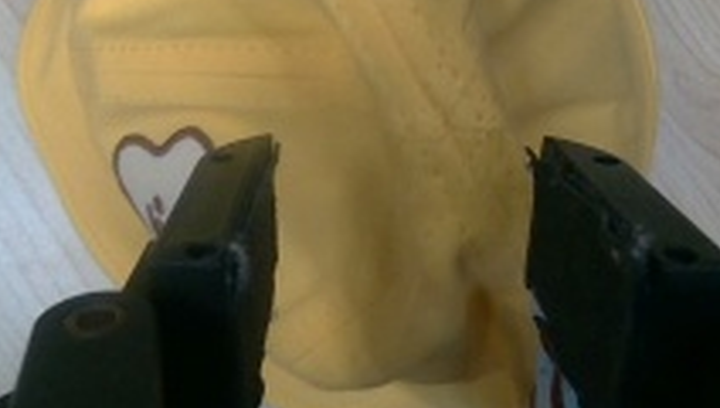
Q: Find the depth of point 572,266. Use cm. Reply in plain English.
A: Relative to the camera, point 572,266 sits at a depth of 9.0 cm.
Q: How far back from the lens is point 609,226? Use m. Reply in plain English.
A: From the lens, point 609,226 is about 0.083 m away.
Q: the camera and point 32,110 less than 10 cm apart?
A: No
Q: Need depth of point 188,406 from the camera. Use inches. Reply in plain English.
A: The distance from the camera to point 188,406 is 3.1 in.
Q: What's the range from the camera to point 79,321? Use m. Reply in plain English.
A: Measured from the camera, point 79,321 is 0.070 m away.
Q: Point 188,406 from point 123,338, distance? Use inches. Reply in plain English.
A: The vector from point 188,406 to point 123,338 has a length of 0.6 in.
